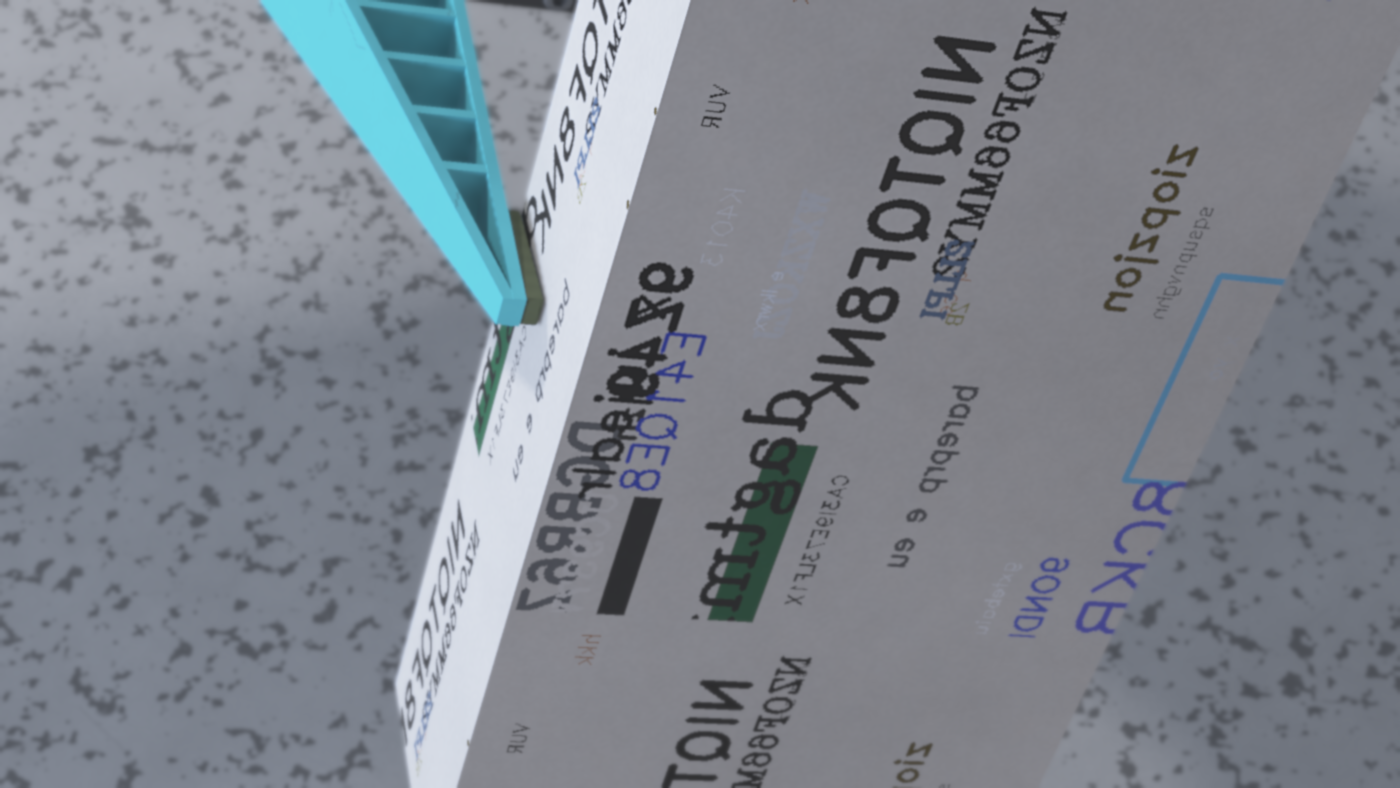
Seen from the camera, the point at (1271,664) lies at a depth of 53.8 cm.
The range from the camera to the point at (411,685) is 38.8 cm.
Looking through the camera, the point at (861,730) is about 36.5 cm away.
